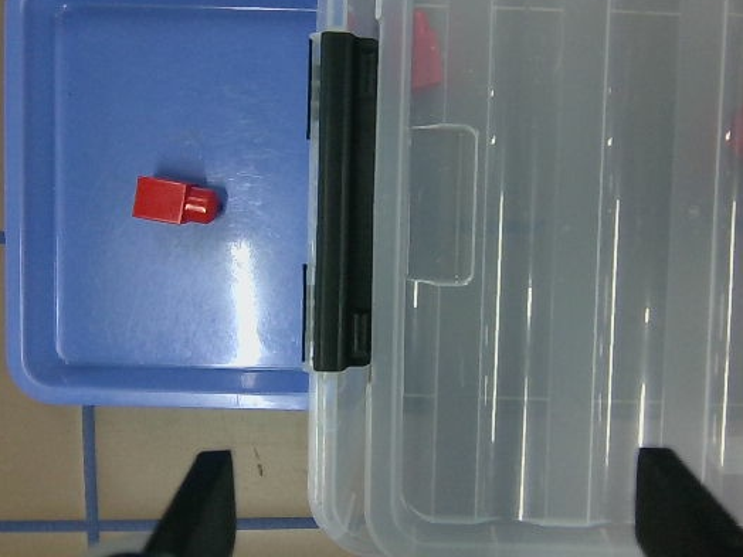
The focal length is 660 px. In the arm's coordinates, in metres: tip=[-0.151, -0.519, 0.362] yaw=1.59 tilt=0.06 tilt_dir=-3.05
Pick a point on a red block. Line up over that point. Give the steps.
Red block: at (165, 201)
Where the gripper would land: (406, 270)
Gap right in the image: about -0.178 m
Gap up in the image: about 0.057 m
Image right, in the arm's axes = (cos(yaw), sin(yaw)) = (cos(1.59), sin(1.59)) = (-0.019, 1.000)
Image up, in the arm's axes = (-sin(yaw), cos(yaw)) = (-1.000, -0.019)
Move = gap right * image right + gap up * image up = -0.178 * (-0.019, 1.000) + 0.057 * (-1.000, -0.019) = (-0.054, -0.179) m
Goal = tip + move = (-0.151, -0.519) + (-0.054, -0.179) = (-0.205, -0.698) m
Distance to move = sqrt((-0.054)^2 + (-0.179)^2) = 0.187 m
Lined up before moving (within 0.02 m)? 0.187 >= 0.02, so no
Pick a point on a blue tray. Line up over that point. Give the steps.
Blue tray: at (149, 68)
Where the gripper would land: (406, 270)
Gap right in the image: about -0.198 m
Gap up in the image: about 0.161 m
Image right, in the arm's axes = (cos(yaw), sin(yaw)) = (cos(1.59), sin(1.59)) = (-0.019, 1.000)
Image up, in the arm's axes = (-sin(yaw), cos(yaw)) = (-1.000, -0.019)
Move = gap right * image right + gap up * image up = -0.198 * (-0.019, 1.000) + 0.161 * (-1.000, -0.019) = (-0.157, -0.201) m
Goal = tip + move = (-0.151, -0.519) + (-0.157, -0.201) = (-0.308, -0.720) m
Distance to move = sqrt((-0.157)^2 + (-0.201)^2) = 0.255 m
Lined up before moving (within 0.02 m)? 0.255 >= 0.02, so no
